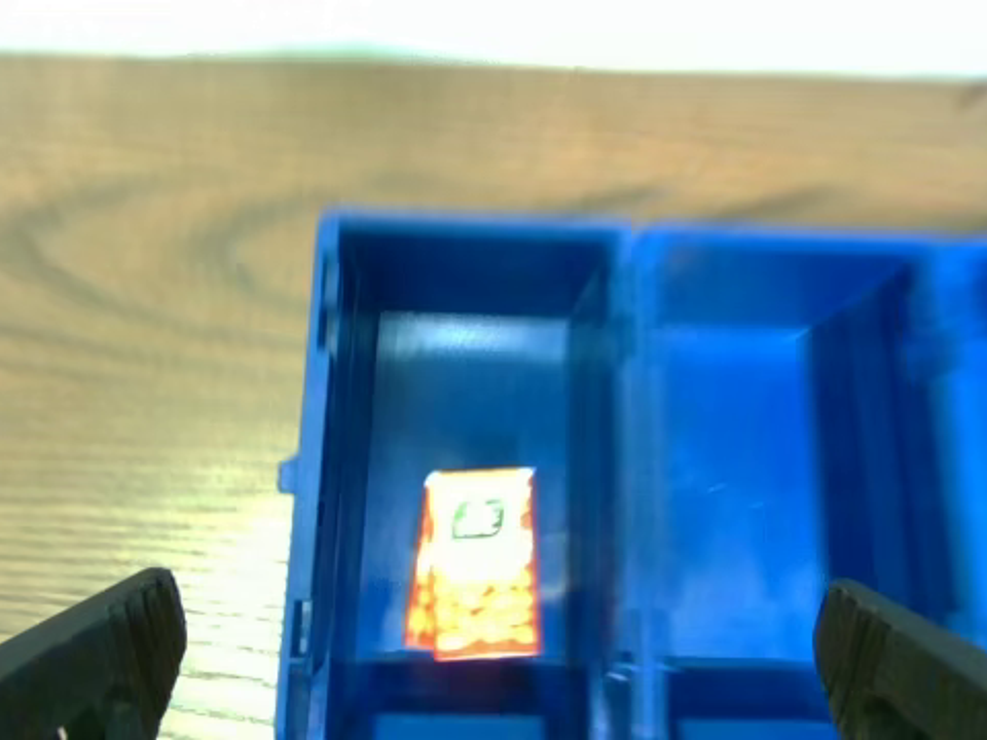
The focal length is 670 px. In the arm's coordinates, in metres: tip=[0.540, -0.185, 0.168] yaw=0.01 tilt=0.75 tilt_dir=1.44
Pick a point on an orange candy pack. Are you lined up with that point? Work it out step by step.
Orange candy pack: at (482, 560)
Going straight down, the gripper lands at: (460, 585)
Offset right in the image ≈ 0.007 m
Offset up in the image ≈ 0.008 m
Image right, in the arm's axes = (cos(yaw), sin(yaw)) = (cos(0.01), sin(0.01)) = (1.000, 0.010)
Image up, in the arm's axes = (-sin(yaw), cos(yaw)) = (-0.010, 1.000)
Move = offset right × image right + offset up × image up = 0.007 × (1.000, 0.010) + 0.008 × (-0.010, 1.000) = (0.007, 0.008) m
New position = tip + move = (0.540, -0.185) + (0.007, 0.008) = (0.547, -0.177) m
Distance to move = √(0.007² + 0.008²) = 0.011 m
Lined up (within 0.02 m)? 0.011 < 0.02, so yes
